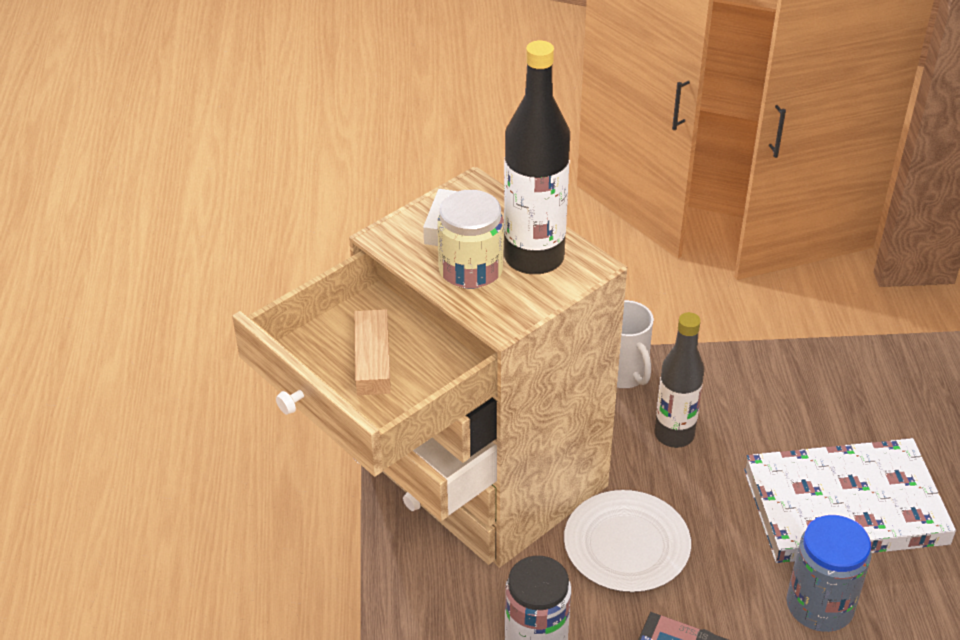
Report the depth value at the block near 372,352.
approx. 5.7 feet
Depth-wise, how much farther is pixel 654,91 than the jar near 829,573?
approx. 4.8 feet
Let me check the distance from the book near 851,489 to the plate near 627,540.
approx. 1.1 feet
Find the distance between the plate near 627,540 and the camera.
approx. 6.5 feet
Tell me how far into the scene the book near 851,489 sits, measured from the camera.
approx. 6.6 feet
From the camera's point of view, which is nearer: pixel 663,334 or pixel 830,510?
pixel 830,510
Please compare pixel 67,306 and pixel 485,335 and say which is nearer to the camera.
pixel 485,335
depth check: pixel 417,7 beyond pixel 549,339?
yep
